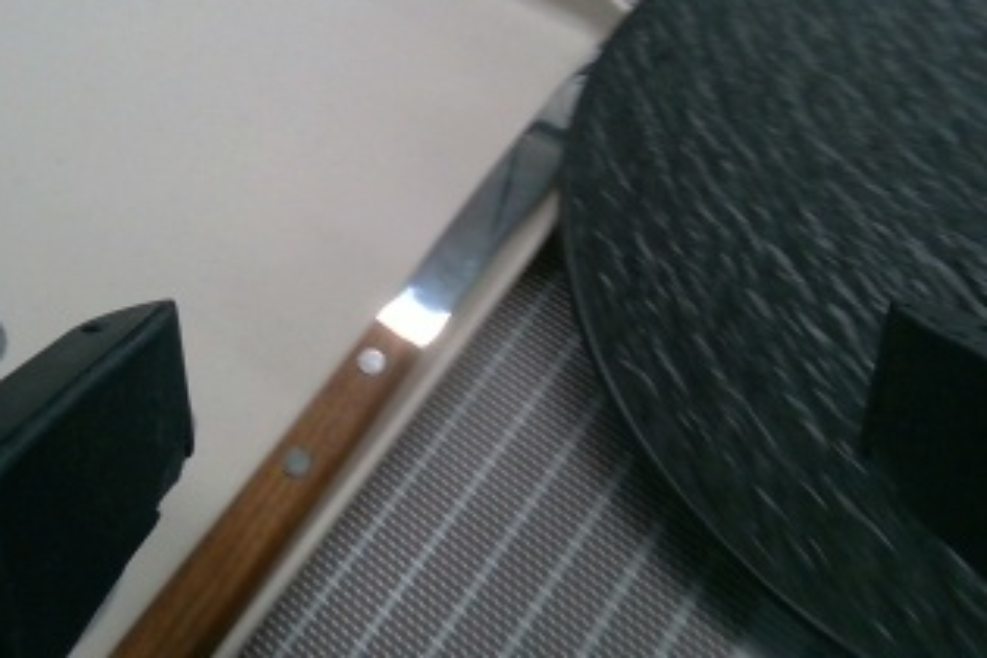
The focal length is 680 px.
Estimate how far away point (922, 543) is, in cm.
12.9
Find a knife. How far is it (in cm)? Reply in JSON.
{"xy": [264, 524], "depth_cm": 14.0}
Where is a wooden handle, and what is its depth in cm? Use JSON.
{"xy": [186, 621], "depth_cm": 13.4}
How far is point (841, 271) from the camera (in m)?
0.159
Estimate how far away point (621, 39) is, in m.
0.176
